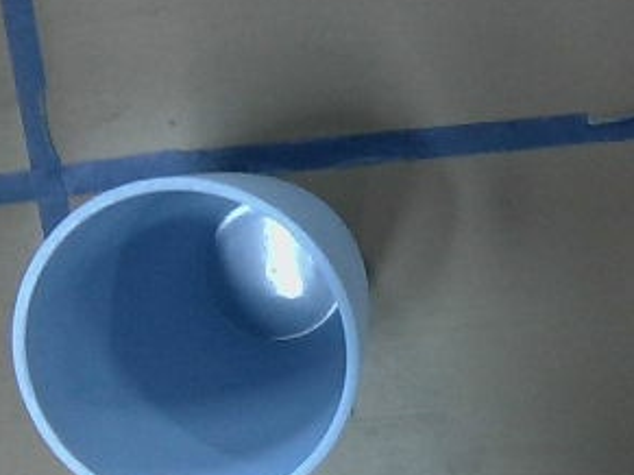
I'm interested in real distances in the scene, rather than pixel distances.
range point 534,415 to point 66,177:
7 inches
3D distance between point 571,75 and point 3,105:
7 inches
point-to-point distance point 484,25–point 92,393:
6 inches
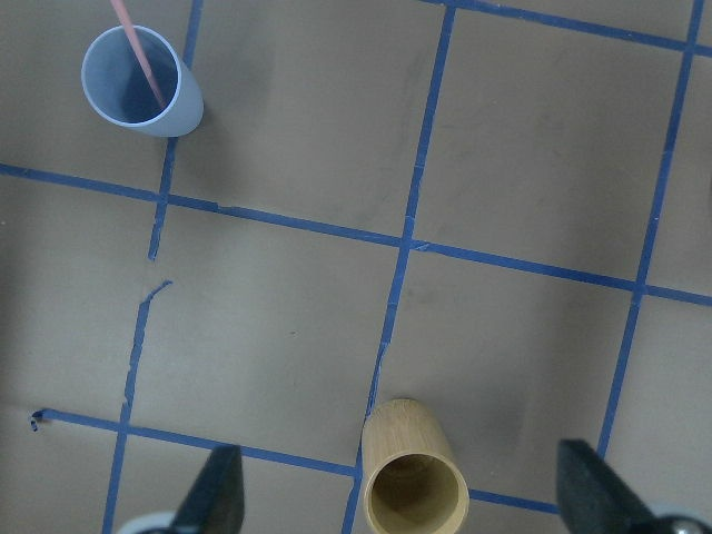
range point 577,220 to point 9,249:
22 inches
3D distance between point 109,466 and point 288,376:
8 inches
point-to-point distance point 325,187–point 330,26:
6 inches
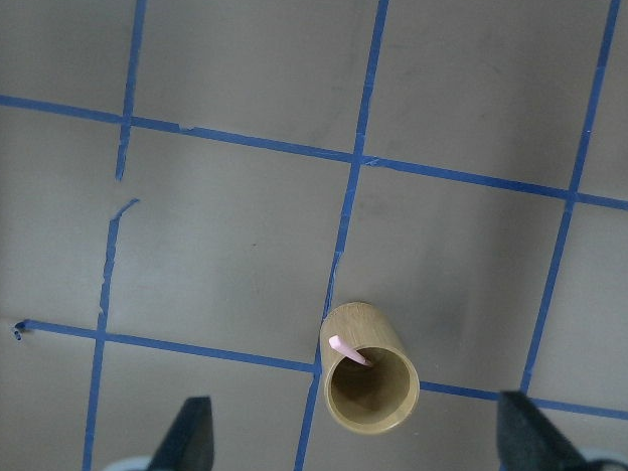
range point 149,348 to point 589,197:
20 inches
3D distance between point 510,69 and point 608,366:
14 inches
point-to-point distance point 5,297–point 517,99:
23 inches
